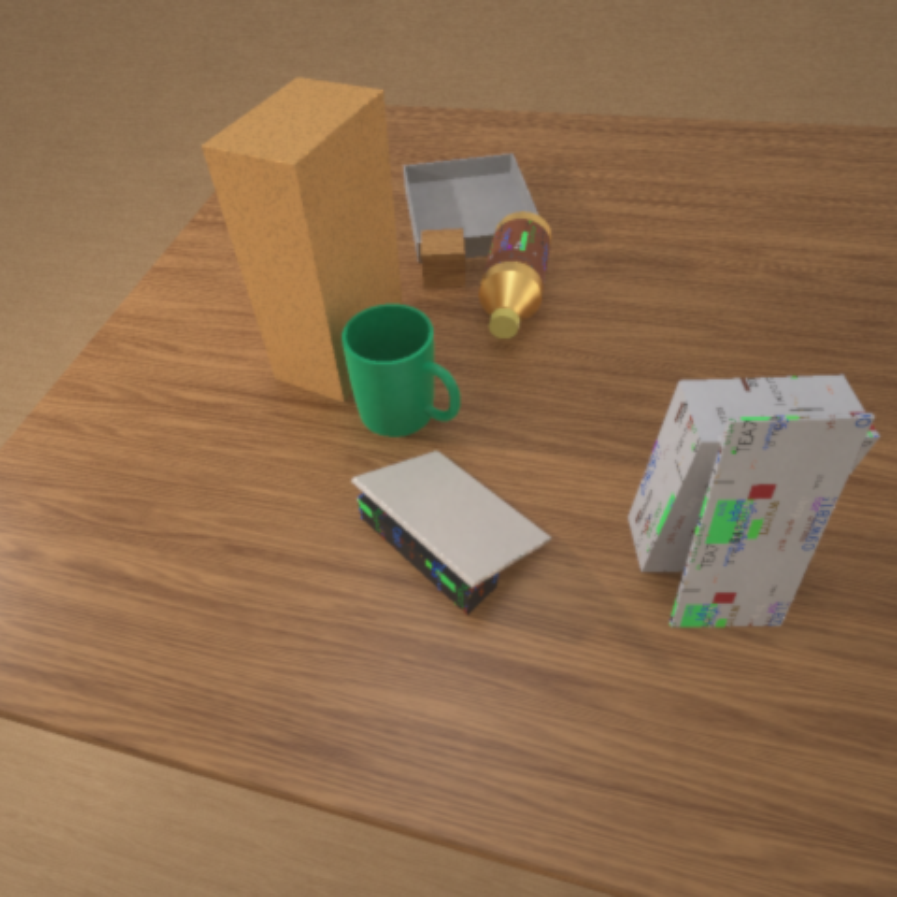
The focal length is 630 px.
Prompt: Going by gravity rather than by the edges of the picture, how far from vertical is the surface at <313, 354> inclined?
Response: Roughly 0 deg

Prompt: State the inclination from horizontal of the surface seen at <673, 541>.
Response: Roughly 90 deg

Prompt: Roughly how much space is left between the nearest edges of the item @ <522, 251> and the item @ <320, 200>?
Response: Roughly 8.4 centimetres

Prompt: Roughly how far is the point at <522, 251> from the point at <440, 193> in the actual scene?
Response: Roughly 26.6 centimetres

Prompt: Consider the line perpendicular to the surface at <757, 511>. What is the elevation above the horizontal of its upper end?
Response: Roughly 15 deg

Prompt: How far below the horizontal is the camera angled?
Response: Roughly 51 deg

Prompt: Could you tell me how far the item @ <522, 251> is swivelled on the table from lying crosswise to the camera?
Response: Roughly 79 deg

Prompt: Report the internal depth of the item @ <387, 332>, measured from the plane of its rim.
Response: Roughly 9.7 centimetres

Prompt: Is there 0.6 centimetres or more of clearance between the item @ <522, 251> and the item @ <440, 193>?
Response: Yep

